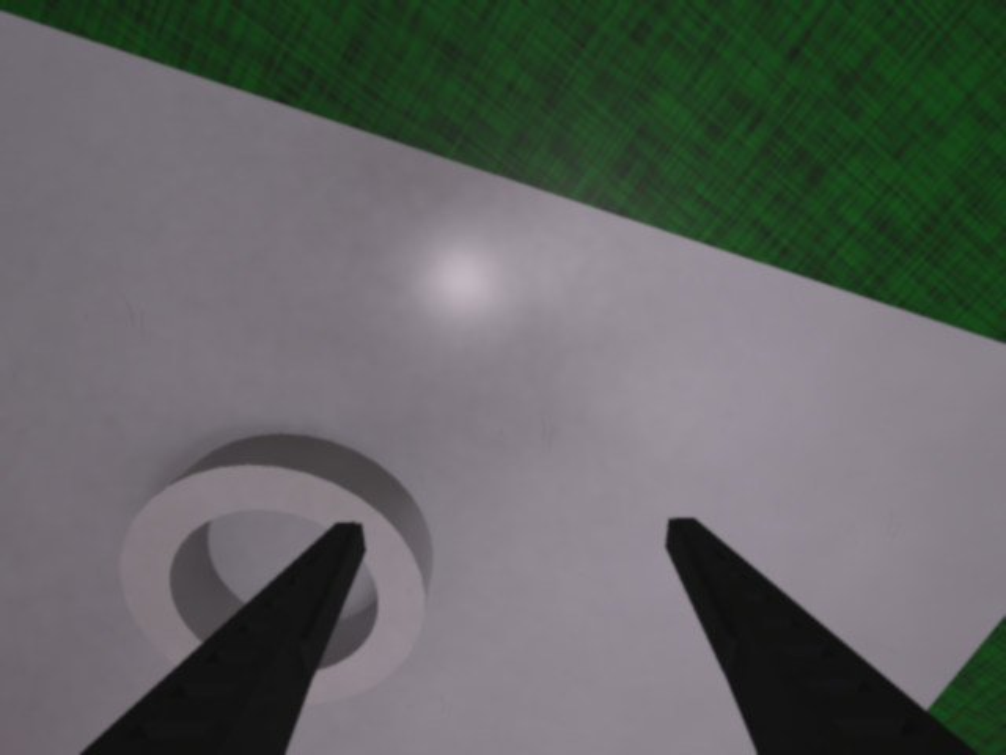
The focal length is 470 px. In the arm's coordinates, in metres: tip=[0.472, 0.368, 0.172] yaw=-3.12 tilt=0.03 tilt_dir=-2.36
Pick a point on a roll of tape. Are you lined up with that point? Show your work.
Roll of tape: pixel (296, 483)
Going straight down, the gripper lands at: (507, 402)
Gap right in the picture ~ -0.072 m
Gap up in the picture ~ -0.018 m
Picture right, in the arm's axes = (cos(yaw), sin(yaw)) = (cos(-3.12), sin(-3.12)) = (-1.000, -0.022)
Picture up, in the arm's axes = (-sin(yaw), cos(yaw)) = (0.022, -1.000)
Move = gap right * picture right + gap up * picture up = -0.072 * (-1.000, -0.022) + (-0.018) * (0.022, -1.000) = (0.072, 0.020) m
Goal = tip + move = (0.472, 0.368) + (0.072, 0.020) = (0.544, 0.388) m
Length of the move = sqrt(0.072**2 + 0.020**2) = 0.075 m
Lined up (within 0.02 m)? 0.075 >= 0.02, so no
